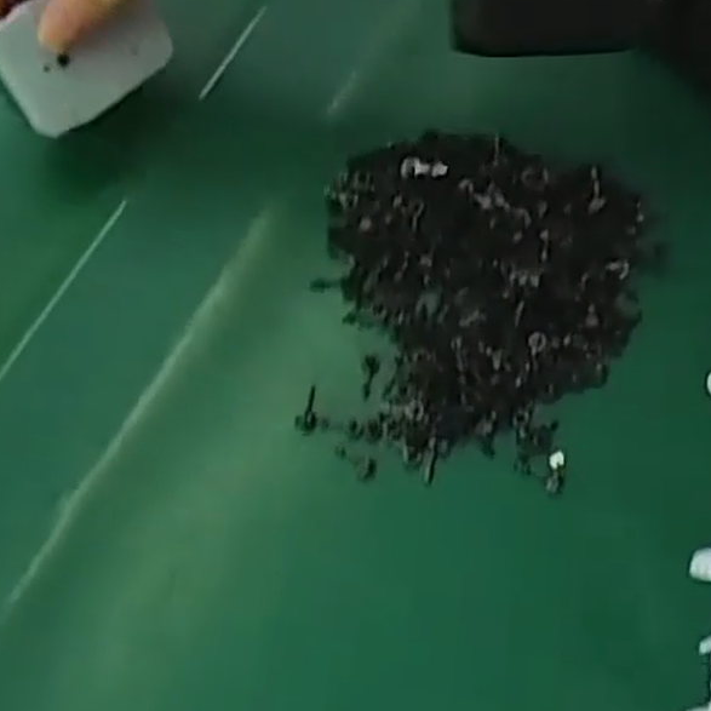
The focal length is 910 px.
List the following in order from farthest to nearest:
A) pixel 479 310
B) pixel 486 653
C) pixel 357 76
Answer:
1. pixel 357 76
2. pixel 479 310
3. pixel 486 653

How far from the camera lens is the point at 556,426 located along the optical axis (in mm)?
338

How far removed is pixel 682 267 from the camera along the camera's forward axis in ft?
1.206

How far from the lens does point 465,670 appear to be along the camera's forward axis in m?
0.316

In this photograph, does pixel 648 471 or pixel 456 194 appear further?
pixel 456 194

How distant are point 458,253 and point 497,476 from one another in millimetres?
89

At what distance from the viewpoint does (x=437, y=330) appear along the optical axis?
1.144 ft

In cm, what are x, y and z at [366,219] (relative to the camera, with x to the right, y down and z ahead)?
(0.4, -5.4, 36.3)

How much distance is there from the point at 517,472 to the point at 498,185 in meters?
0.118

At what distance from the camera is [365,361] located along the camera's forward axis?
1.135 feet

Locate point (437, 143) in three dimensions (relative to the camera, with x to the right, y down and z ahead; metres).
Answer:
(0.035, -0.089, 0.383)

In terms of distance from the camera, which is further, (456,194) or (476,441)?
(456,194)

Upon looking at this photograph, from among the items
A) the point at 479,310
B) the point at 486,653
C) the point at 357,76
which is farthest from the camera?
the point at 357,76

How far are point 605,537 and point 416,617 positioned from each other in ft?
0.241

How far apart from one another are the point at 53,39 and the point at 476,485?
224mm

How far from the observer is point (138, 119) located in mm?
404

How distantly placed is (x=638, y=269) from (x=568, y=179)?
0.154 ft

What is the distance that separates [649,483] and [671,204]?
12.2cm

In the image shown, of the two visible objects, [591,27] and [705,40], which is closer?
[591,27]

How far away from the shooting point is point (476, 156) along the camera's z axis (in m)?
0.378

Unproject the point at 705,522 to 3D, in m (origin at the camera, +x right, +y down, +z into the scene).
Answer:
(0.124, 0.059, 0.316)

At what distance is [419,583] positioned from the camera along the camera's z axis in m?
0.328

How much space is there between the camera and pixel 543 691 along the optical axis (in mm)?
308
